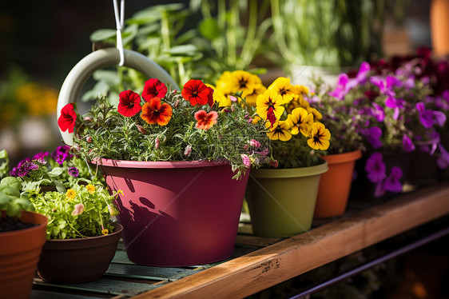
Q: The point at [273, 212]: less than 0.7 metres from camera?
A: no
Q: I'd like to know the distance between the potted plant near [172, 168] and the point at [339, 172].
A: 0.49 metres
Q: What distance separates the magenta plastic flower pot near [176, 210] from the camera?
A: 1.43 metres
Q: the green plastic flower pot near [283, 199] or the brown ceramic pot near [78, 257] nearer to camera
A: the brown ceramic pot
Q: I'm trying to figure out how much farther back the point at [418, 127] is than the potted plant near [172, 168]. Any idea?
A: 0.55 metres
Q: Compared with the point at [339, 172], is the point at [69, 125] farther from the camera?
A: no
